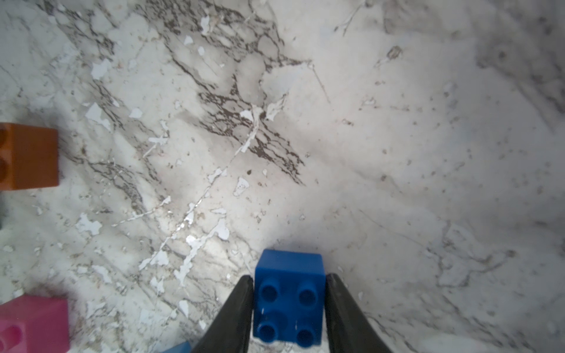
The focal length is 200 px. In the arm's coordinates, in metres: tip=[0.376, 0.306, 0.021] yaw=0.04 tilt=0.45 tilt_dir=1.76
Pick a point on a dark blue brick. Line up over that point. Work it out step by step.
Dark blue brick: at (289, 305)
Spot straight below the gripper: (285, 288)
Gap right in the image ≈ 0.002 m
Gap up in the image ≈ -0.001 m
Image right, in the arm's axes = (cos(yaw), sin(yaw)) = (cos(0.04), sin(0.04)) = (0.999, 0.040)
Image up, in the arm's axes = (-sin(yaw), cos(yaw)) = (-0.040, 0.999)
Move = gap right × image right + gap up × image up = 0.002 × (0.999, 0.040) + (-0.001) × (-0.040, 0.999) = (0.002, -0.001) m
New position = tip + move = (0.376, 0.306) + (0.002, -0.001) = (0.378, 0.305) m
Length of the move = √(0.002² + (-0.001)²) = 0.002 m
Lined up before the move (within 0.02 m)? 0.002 < 0.02, so yes
